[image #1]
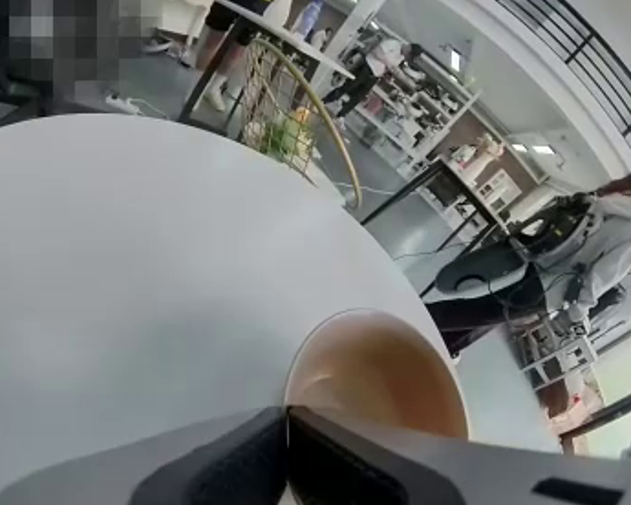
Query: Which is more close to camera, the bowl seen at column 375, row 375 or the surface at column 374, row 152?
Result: the bowl seen at column 375, row 375
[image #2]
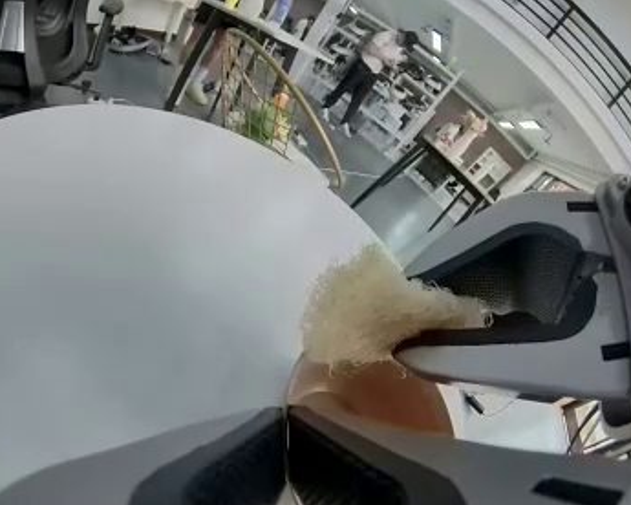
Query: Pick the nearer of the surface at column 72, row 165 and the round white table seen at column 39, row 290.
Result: the round white table seen at column 39, row 290
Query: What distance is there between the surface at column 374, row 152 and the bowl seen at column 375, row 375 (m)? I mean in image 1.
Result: 4.08 m
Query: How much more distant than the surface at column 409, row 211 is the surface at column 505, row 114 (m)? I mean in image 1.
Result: 0.74 m
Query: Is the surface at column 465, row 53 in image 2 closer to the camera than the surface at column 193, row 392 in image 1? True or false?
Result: false
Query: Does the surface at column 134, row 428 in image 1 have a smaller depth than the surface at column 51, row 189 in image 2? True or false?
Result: true
